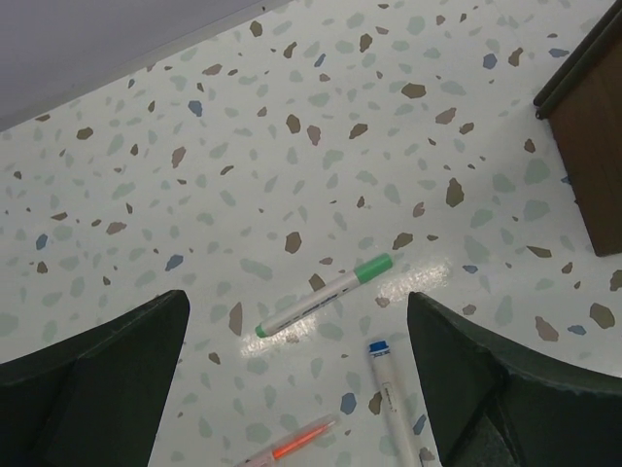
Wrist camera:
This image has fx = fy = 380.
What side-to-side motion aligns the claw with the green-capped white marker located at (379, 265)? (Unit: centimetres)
right: 5.8cm
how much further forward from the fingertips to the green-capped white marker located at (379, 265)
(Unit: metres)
about 0.103m
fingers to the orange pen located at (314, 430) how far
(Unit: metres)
about 0.183m
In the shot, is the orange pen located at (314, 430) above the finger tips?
no
